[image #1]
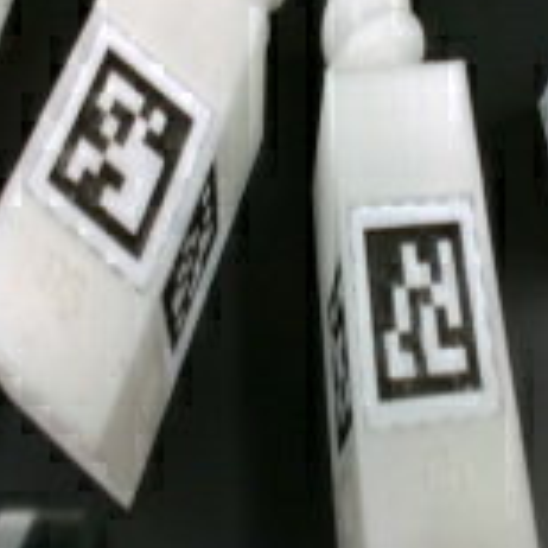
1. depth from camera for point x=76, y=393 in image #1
Around 9.8 centimetres.
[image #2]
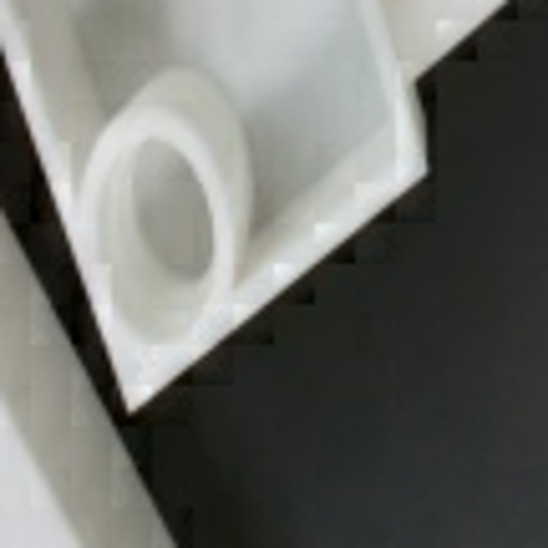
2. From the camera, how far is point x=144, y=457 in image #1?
Its depth is about 12.3 centimetres.
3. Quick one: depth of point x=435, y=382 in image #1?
Roughly 10.0 centimetres.
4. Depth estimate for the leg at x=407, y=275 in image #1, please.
Roughly 10.5 centimetres.
